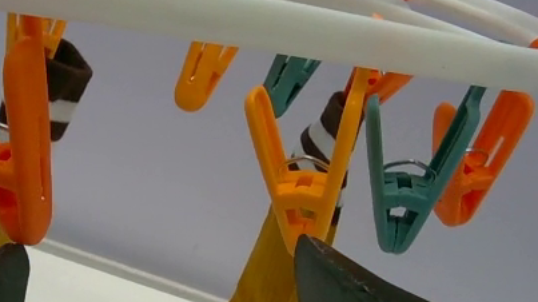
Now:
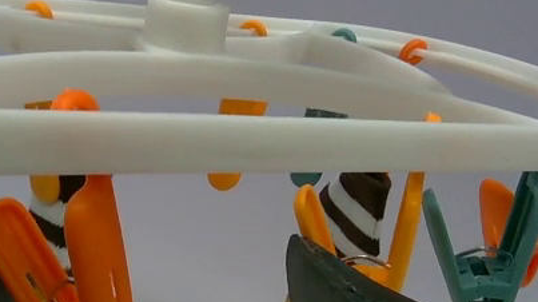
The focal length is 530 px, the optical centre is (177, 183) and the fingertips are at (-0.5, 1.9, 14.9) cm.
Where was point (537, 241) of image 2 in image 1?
[463, 160]
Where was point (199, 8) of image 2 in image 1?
out of view
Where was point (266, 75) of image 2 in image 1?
out of view
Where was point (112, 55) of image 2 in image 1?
out of view
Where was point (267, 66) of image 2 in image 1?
out of view
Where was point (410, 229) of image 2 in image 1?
[350, 130]
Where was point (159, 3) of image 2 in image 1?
out of view
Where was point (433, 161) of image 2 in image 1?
[371, 54]
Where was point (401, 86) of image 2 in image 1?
out of view
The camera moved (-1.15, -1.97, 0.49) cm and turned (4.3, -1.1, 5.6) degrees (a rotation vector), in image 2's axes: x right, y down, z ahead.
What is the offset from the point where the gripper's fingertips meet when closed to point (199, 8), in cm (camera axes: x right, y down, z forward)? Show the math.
Match in image 1: out of view, so can't triangulate
Depth ≈ 14.9 cm
Right of the camera = (x - centre x) · depth / focal length = (199 - 177) · 14.9 / 530 = 0.6 cm
Down from the camera = (y - centre y) · depth / focal length = (8 - 183) · 14.9 / 530 = -4.9 cm
From the fingertips = (right, down, depth) - fingertips = (0.6, -4.9, 14.9) - (-0.5, 1.9, 14.9) = (1.1, -6.8, 0.0) cm
If I closed now, would that point be between the fingertips? no
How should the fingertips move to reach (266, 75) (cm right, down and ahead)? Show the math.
Match in image 1: out of view, so can't triangulate
Depth ≈ 15.5 cm
Right of the camera = (x - centre x) · depth / focal length = (266 - 177) · 15.5 / 530 = 2.6 cm
Down from the camera = (y - centre y) · depth / focal length = (75 - 183) · 15.5 / 530 = -3.2 cm
From the fingertips = (right, down, depth) - fingertips = (2.6, -3.2, 15.5) - (-0.5, 1.9, 14.9) = (3.1, -5.1, 0.6) cm
If I closed now, would that point be between the fingertips? no
